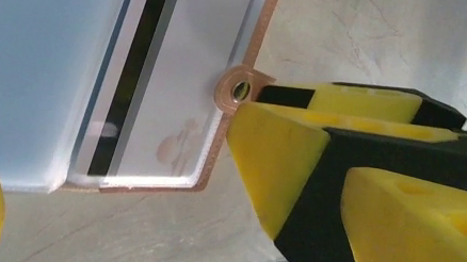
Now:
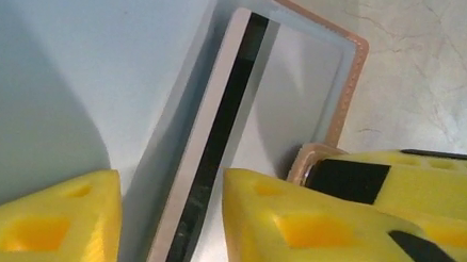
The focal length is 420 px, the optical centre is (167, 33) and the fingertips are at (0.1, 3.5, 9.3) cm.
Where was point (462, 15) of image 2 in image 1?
out of view
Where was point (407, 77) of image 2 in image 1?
[326, 21]
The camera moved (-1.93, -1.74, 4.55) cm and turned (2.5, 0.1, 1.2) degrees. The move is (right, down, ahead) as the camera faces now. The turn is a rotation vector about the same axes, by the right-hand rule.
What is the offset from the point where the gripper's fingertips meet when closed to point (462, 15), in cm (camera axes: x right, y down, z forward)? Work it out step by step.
Match in image 1: out of view, so can't triangulate
Depth ~ 20.0 cm
Right of the camera ~ 14.2 cm
Down from the camera ~ -0.9 cm
From the fingertips = (right, down, depth) - fingertips = (14.2, -0.9, 20.0) - (0.1, 3.5, 9.3) = (14.1, -4.4, 10.7) cm
Is that point where the fingertips would close? no
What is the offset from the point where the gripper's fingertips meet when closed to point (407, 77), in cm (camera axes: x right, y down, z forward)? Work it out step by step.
Match in image 1: (326, 21)
Lens distortion: small
Corrected for the turn = (326, 21) rotated by (-2.5, -0.1, -1.2) degrees = (325, 36)
Shift in x = 325 - 407 = -82 px
Pixels from centre = 325 - 167 = 158 px
Depth = (focal length * move right - pixels from centre * move ahead) / shift = (420 * (-1.93) - 158 * 4.55) / (-82) = (-810.6 - 718.9) / (-82) = -1529.5 / (-82) = 18.7 cm
Right of the camera = (x - centre x) * depth / focal length = (407 - 167) * 18.7 / 420 = 10.7 cm
Down from the camera = (y - centre y) * depth / focal length = (77 - 33) * 18.7 / 420 = 2.0 cm
From the fingertips = (right, down, depth) - fingertips = (10.7, 2.0, 18.7) - (0.1, 3.5, 9.3) = (10.6, -1.5, 9.4) cm
Is that point where the fingertips would close? no
